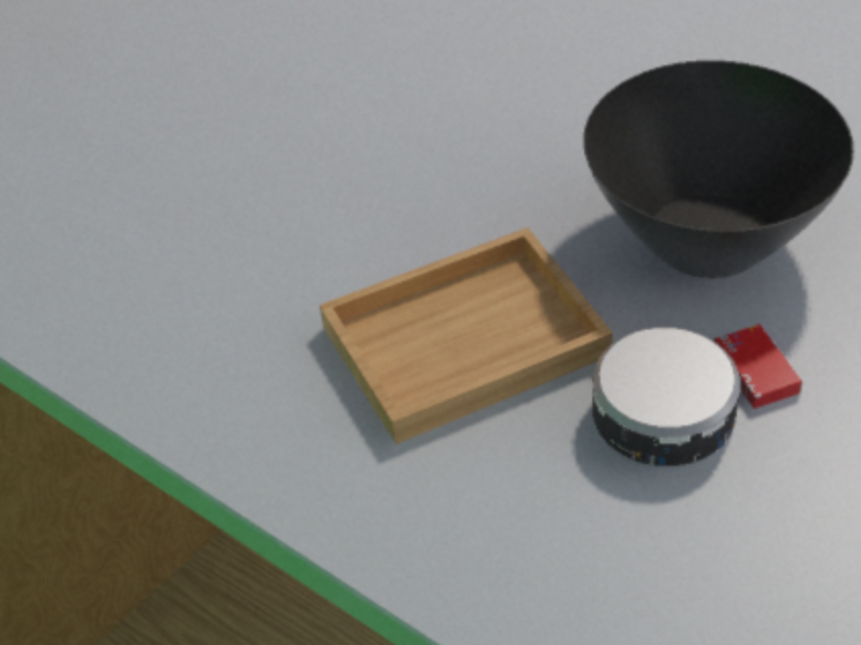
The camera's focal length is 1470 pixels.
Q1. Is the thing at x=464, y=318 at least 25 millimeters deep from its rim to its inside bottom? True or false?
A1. false

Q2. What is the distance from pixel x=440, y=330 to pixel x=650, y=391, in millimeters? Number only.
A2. 151

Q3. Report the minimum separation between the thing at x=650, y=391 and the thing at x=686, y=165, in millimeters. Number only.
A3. 50

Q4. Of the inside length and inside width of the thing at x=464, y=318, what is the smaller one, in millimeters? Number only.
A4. 97

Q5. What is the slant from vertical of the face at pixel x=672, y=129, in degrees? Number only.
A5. 30

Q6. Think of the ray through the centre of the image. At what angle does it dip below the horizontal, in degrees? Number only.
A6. 45

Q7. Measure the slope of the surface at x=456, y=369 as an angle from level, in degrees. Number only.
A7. 0

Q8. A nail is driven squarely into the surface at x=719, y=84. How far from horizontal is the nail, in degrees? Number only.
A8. 23

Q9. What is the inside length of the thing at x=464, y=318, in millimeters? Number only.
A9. 134

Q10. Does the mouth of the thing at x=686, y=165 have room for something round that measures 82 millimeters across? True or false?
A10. true

